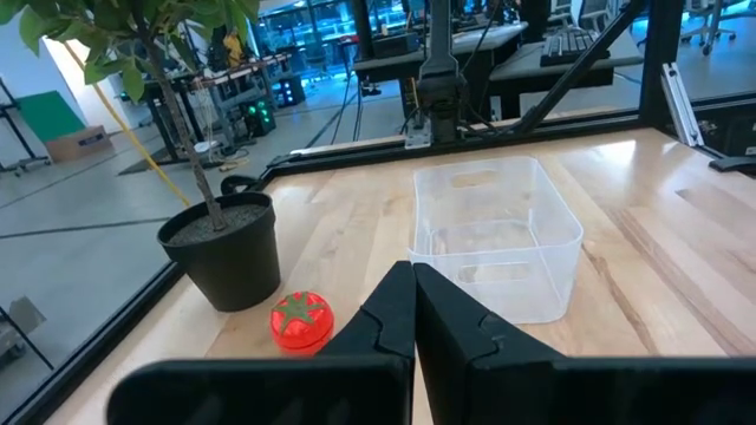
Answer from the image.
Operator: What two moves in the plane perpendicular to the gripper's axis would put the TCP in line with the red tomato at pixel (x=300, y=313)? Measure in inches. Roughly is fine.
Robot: 3 to the left and 5 down
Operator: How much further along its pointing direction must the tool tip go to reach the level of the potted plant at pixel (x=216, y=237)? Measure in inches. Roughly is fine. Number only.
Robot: 9
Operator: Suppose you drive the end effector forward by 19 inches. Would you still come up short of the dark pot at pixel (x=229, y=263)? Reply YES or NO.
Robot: NO.
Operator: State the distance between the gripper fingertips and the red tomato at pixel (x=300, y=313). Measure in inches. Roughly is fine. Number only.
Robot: 9
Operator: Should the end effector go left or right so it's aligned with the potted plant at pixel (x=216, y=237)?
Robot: left
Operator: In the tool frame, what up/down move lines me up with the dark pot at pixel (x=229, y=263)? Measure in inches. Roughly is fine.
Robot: 5 down
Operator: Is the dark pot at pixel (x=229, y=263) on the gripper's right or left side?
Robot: left
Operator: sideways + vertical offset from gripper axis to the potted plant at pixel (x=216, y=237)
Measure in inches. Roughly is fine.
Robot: 6 to the left and 3 down
